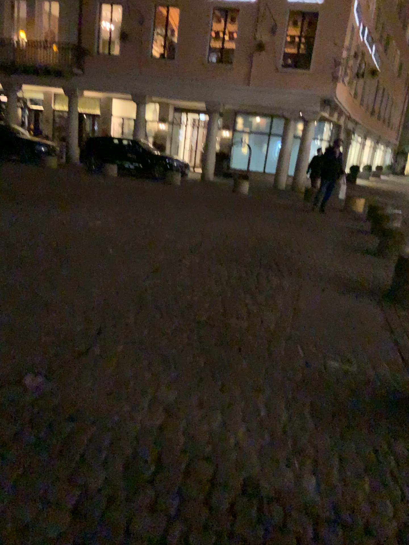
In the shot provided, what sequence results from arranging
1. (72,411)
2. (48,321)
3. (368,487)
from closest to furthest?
(368,487), (72,411), (48,321)

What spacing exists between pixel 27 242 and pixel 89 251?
59 centimetres

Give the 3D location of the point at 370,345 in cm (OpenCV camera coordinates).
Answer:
(115, 54, 311)

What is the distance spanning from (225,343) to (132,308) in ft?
2.41

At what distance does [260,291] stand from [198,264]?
0.83 meters

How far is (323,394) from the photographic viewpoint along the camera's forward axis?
2326 millimetres

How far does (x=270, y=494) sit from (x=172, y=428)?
19.1 inches

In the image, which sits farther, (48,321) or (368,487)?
(48,321)

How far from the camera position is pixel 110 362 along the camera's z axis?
7.70 feet

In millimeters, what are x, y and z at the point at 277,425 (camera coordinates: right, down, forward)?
(323, 704, 1997)

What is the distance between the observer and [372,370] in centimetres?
270

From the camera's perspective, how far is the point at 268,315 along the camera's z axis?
3396 mm

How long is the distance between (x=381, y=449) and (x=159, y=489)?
0.99 m

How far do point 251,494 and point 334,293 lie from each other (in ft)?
9.39

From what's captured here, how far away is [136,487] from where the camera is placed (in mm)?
1531

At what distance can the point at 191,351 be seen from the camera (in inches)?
103

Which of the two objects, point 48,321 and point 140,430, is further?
point 48,321

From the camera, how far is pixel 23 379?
6.83ft

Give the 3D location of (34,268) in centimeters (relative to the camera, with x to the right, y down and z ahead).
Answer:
(-137, 1, 364)

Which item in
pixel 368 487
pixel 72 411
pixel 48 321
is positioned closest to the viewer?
pixel 368 487

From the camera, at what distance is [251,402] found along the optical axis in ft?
7.08

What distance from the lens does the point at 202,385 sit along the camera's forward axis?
88.7 inches
